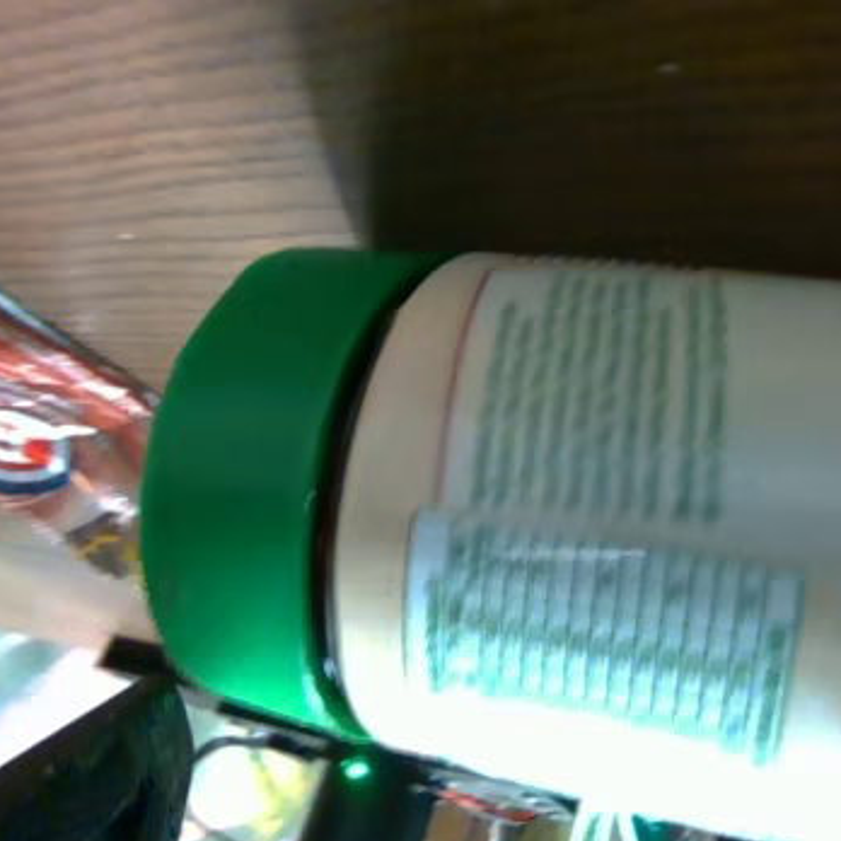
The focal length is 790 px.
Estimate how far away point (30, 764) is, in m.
0.070
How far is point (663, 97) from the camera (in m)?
0.089
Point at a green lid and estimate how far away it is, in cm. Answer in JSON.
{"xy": [274, 358], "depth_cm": 8.4}
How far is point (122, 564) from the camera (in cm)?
19.1
